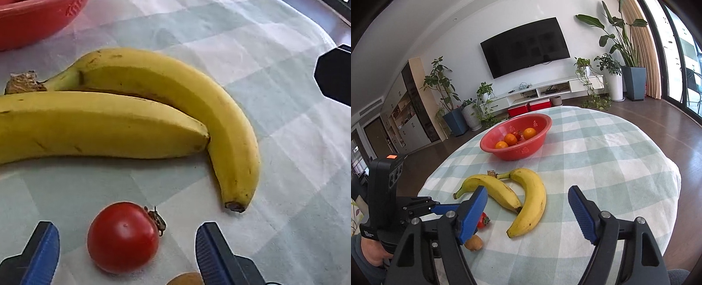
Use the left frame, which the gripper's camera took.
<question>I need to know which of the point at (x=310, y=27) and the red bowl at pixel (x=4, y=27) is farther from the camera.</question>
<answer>The point at (x=310, y=27).</answer>
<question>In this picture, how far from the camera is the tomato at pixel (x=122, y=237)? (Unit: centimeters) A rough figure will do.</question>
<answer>Around 13 cm.</answer>
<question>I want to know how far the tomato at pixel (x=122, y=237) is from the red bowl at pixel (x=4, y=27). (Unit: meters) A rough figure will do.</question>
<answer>They're about 0.16 m apart.</answer>
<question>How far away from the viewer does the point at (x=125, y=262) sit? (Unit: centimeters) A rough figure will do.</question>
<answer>About 13 cm.</answer>
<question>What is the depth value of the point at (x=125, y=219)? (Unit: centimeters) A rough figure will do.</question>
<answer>About 13 cm from the camera.</answer>
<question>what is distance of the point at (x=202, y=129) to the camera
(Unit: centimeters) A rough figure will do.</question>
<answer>17 cm, roughly.</answer>
